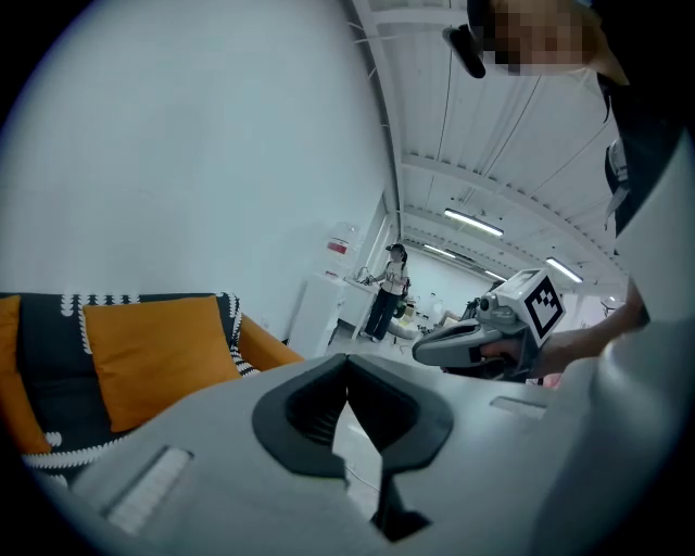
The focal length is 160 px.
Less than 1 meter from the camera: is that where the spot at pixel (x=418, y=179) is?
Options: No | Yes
No
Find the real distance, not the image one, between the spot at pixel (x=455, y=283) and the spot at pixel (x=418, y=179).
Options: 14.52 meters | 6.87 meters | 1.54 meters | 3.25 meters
3.25 meters
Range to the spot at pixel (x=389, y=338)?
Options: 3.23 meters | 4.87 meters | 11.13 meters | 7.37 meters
3.23 meters
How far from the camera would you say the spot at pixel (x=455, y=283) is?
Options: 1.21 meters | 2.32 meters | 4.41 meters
4.41 meters
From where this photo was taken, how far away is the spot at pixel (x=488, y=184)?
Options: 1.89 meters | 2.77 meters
1.89 meters
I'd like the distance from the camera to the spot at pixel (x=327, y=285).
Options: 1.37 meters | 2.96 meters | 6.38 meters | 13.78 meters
1.37 meters
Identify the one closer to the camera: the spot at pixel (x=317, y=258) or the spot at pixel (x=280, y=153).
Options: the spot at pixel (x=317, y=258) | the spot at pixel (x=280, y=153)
the spot at pixel (x=280, y=153)
